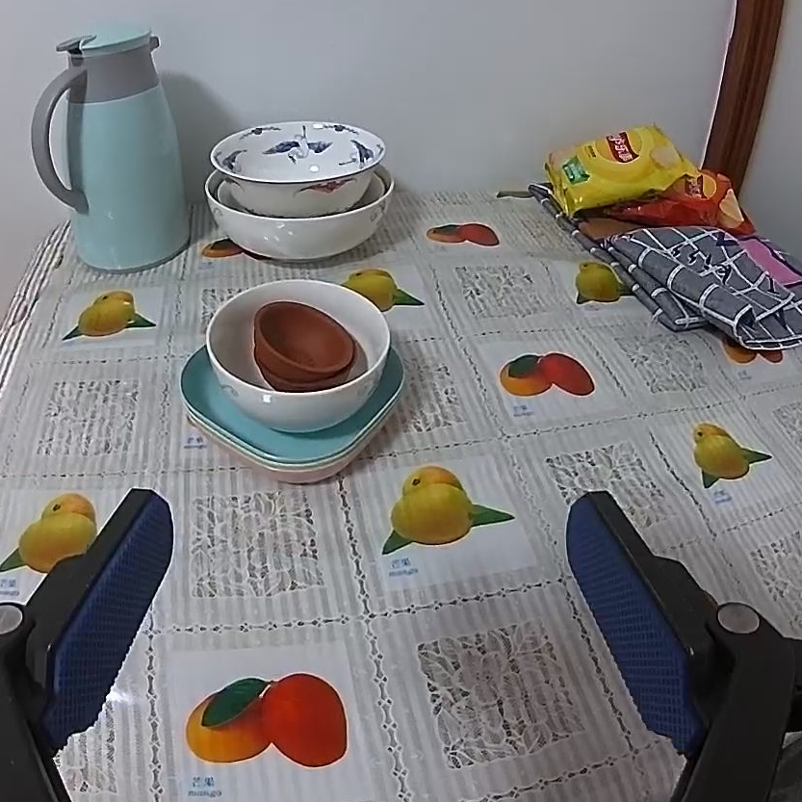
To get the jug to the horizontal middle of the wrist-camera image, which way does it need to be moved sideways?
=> right
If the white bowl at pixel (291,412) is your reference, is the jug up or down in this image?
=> up
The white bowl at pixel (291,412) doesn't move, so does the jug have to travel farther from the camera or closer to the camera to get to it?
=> closer
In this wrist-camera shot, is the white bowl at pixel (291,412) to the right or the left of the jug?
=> right
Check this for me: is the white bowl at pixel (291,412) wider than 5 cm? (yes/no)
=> yes
